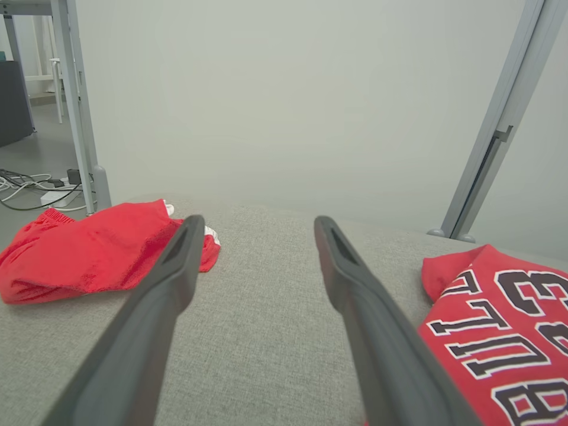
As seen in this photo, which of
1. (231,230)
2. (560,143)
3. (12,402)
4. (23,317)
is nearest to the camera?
(12,402)

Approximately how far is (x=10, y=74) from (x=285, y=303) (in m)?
2.060

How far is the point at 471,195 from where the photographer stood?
689 millimetres

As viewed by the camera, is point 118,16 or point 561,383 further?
point 118,16

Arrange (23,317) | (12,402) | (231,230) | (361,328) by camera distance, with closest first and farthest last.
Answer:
1. (361,328)
2. (12,402)
3. (23,317)
4. (231,230)

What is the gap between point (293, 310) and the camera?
26.5 cm

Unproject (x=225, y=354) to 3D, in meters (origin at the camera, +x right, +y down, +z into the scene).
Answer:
(-0.045, 0.109, 0.220)

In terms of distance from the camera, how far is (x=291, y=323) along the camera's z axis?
0.252 meters

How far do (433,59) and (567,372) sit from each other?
1.871ft

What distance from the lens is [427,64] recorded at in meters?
0.578

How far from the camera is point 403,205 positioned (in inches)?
28.21

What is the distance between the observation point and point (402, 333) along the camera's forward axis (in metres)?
0.066

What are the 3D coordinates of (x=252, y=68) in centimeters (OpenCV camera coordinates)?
(-7.0, -32.7, 64.2)

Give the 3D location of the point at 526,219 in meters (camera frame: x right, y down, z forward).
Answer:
(0.553, 0.014, 0.673)

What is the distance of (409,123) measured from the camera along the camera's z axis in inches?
24.90

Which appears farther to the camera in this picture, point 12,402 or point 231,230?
point 231,230

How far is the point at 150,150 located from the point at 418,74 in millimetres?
684

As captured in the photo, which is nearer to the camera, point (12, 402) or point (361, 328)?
point (361, 328)

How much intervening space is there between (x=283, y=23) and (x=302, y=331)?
0.604 metres

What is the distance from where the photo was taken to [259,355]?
0.223 m

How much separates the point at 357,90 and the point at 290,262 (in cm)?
45.9

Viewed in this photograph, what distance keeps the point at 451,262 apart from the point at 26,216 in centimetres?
137.2

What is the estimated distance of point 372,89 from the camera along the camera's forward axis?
2.023ft
